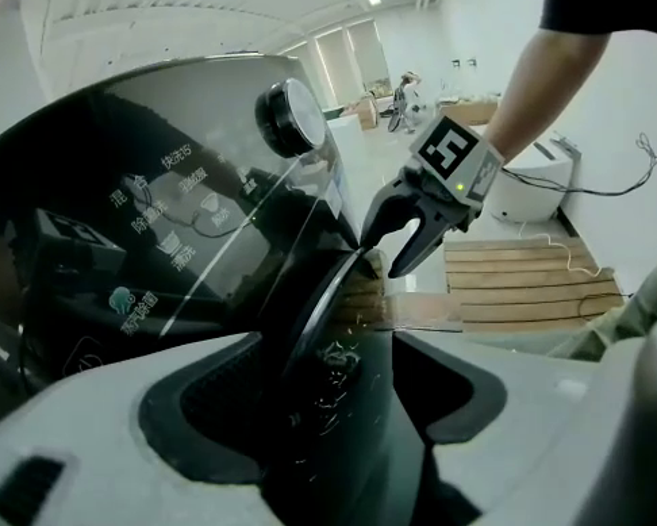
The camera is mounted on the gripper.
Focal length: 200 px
Prompt: How much more depth does point [498, 318] have than point [289, 111], in m? Leave out the unit.
Response: 0.608

Prompt: How much more depth does point [348, 72] have than point [244, 68], in m? Leave out the unit.
Response: 3.601

Prompt: How much more depth does point [360, 139] have than point [157, 302], in m? Leave out the unit.
Response: 2.785

Prompt: Estimate the true distance between point [157, 302] and point [289, 111]. Use m. Leave out the unit.
Response: 0.141

Prompt: Estimate the distance that separates point [244, 68] and point [350, 156]. Use m. Leave out the unit.
Response: 3.120

Prompt: Is point [350, 156] at less than 5 m from the camera?
Response: Yes.

